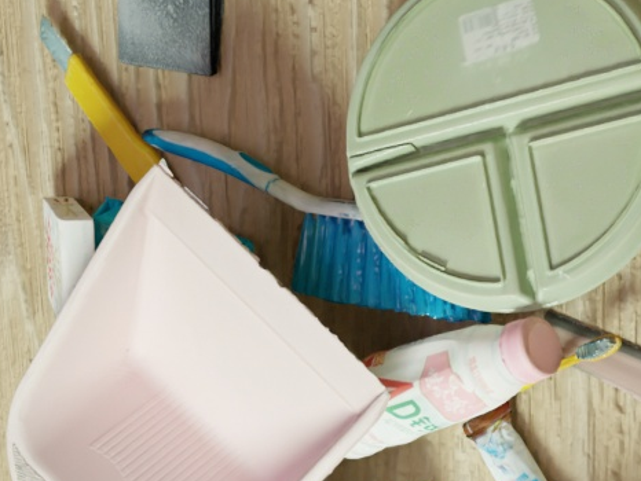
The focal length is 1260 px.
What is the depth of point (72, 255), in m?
0.959
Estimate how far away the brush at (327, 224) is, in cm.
89.9
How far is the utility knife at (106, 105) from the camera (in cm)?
98.6
